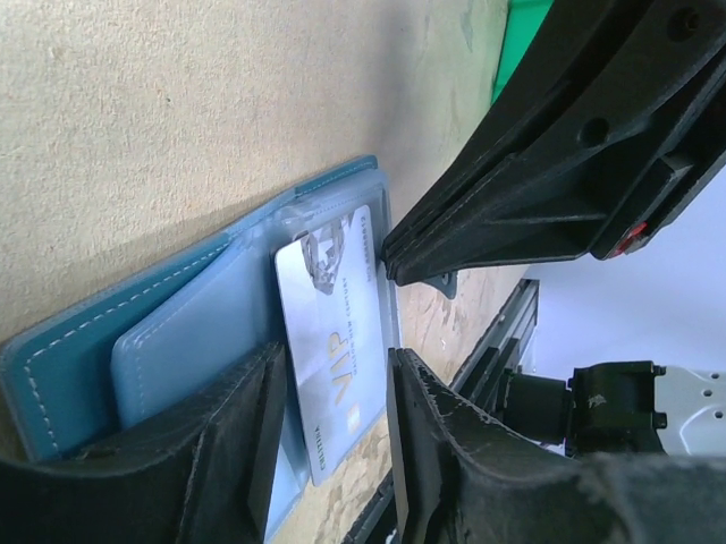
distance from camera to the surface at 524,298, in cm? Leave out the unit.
66.3

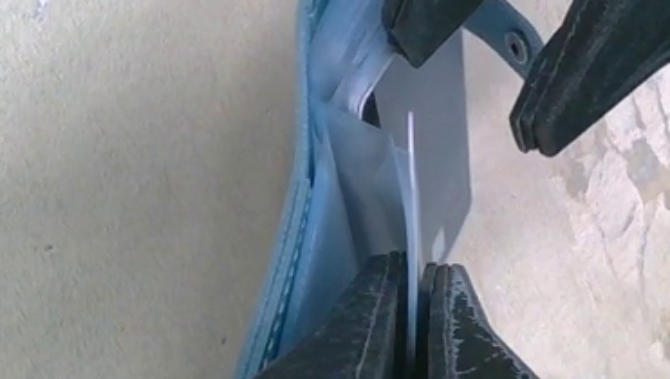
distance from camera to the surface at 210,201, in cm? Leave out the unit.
21.8

